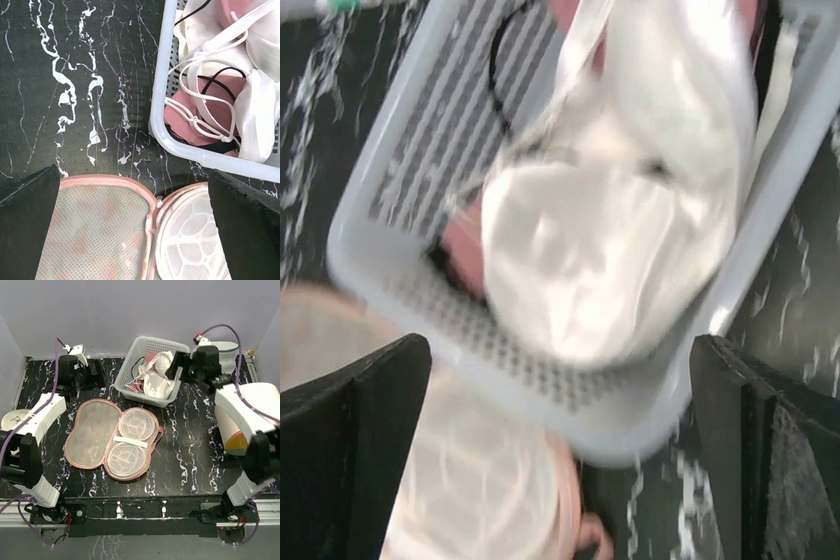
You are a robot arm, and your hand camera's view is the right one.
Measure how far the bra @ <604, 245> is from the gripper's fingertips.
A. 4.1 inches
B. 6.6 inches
B. 6.6 inches
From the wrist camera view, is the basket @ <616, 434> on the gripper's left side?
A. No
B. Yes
A. No
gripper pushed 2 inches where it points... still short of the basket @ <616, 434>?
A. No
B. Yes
A. No
